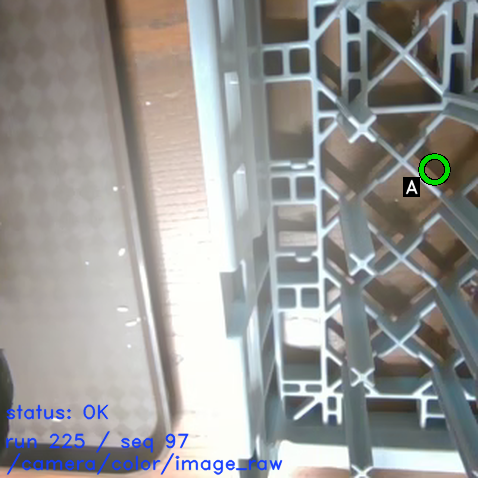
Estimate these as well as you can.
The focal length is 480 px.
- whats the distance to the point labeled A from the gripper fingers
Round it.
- 8 inches
